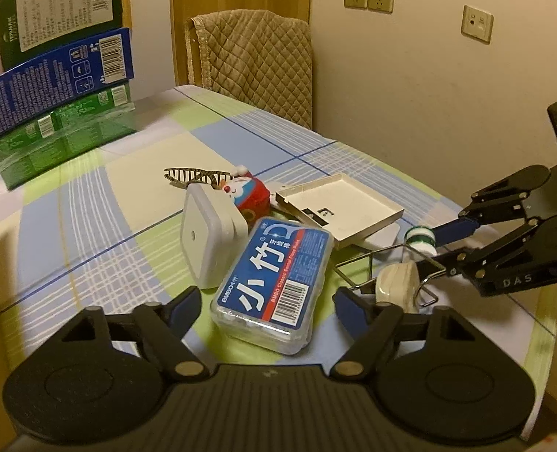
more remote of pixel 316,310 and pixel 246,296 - pixel 316,310
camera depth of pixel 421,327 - 0.084 meters
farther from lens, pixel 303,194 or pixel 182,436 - pixel 303,194
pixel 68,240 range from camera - 0.225 meters
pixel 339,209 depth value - 0.245 meters
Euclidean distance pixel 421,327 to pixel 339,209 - 0.168 meters
